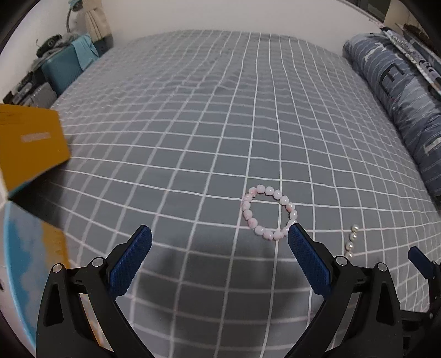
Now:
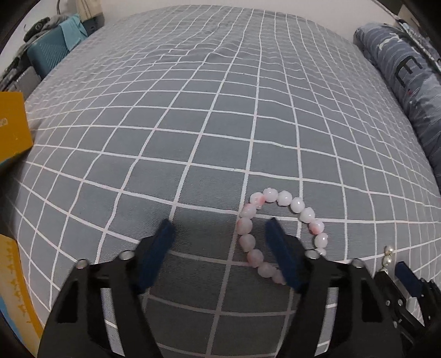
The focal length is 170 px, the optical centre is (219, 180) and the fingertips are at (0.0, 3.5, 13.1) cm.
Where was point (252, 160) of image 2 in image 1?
[249, 170]
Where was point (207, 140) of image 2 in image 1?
[220, 158]
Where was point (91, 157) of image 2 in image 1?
[138, 168]
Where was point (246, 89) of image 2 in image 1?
[245, 119]
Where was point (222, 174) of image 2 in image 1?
[231, 178]
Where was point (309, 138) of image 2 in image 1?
[289, 153]
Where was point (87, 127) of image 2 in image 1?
[129, 147]
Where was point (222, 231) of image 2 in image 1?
[233, 209]
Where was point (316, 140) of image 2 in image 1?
[295, 154]
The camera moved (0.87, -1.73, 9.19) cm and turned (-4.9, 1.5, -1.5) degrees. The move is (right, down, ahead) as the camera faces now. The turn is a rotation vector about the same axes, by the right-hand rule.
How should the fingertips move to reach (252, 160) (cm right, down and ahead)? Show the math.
In image 1: (249, 170)
Lens distortion: small
With the camera's turn undone = (249, 170) rotated by (4.9, -1.5, 1.5) degrees = (245, 156)
Shift in x = 245 - 252 = -7 px, too small to triangulate
Depth by eye: about 14.8 cm
Right of the camera = (x - centre x) * depth / focal length = (252 - 219) * 14.8 / 170 = 2.9 cm
Down from the camera = (y - centre y) * depth / focal length = (160 - 180) * 14.8 / 170 = -1.7 cm
Offset = (right, down, depth) - fingertips = (2.9, -1.7, 14.8) - (0.0, 3.5, 13.1) = (2.9, -5.2, 1.7) cm
Between the fingers? no
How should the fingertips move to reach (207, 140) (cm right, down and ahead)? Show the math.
In image 1: (220, 158)
Lens distortion: small
With the camera's turn undone = (220, 158) rotated by (4.9, -1.5, 1.5) degrees = (216, 143)
Shift in x = 216 - 207 = 9 px, too small to triangulate
Depth by eye: about 15.6 cm
Right of the camera = (x - centre x) * depth / focal length = (207 - 219) * 15.6 / 170 = -1.1 cm
Down from the camera = (y - centre y) * depth / focal length = (140 - 180) * 15.6 / 170 = -3.7 cm
Offset = (right, down, depth) - fingertips = (-1.1, -3.7, 15.6) - (0.0, 3.5, 13.1) = (-1.1, -7.2, 2.5) cm
Between the fingers? no
